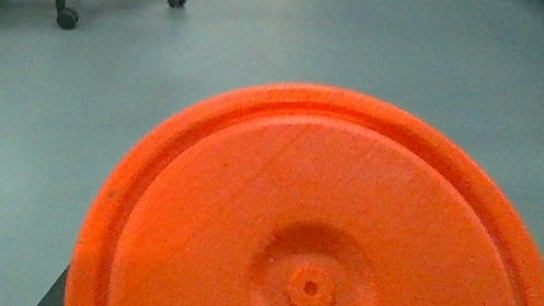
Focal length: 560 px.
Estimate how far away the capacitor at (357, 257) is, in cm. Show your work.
Actual span ≈ 5.4 cm
Edges: (73, 257), (541, 257)
Span in pixels = 541 − 73 = 468 px
Depth = focal length × actual span / span in pixels = 560 × 5.4 / 468 = 6.5 cm
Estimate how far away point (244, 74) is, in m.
1.384
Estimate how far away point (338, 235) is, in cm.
6.4
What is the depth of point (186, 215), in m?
0.064
